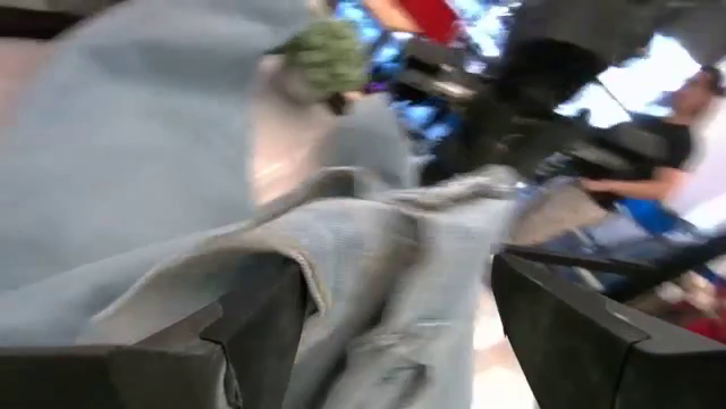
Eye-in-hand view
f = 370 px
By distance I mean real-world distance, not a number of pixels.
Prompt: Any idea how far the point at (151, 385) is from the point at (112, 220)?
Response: They're about 29.6 centimetres apart.

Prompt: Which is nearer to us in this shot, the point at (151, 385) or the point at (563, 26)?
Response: That's the point at (151, 385).

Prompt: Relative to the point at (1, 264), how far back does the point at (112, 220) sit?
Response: About 5.7 centimetres.

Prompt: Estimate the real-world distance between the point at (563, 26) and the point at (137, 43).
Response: The distance is about 39.3 centimetres.

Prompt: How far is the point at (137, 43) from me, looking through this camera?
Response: That's 37.6 centimetres.

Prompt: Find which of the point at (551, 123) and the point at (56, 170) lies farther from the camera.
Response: The point at (56, 170) is the farther one.

